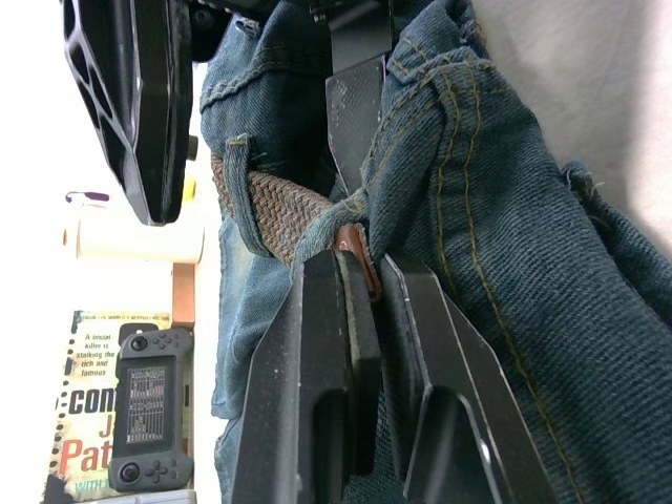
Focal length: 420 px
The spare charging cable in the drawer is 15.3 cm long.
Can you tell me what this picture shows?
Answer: A black robotic gripper is closing on a pair of blue jeans with a brown woven belt, while a paperback book and a handheld gadget lie on a white surface to the left.
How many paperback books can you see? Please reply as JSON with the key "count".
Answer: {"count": 1}
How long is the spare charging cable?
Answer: The spare charging cable is 15.3 cm long.
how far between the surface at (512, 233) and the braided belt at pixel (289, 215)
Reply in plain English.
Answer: Straight line: 7.8 centimeters.
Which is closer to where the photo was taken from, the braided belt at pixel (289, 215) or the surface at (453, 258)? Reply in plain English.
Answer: The surface at (453, 258), it seems.
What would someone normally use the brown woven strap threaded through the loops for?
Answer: Holding up trousers
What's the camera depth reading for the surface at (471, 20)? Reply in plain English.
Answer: The depth is 12.0 centimeters.
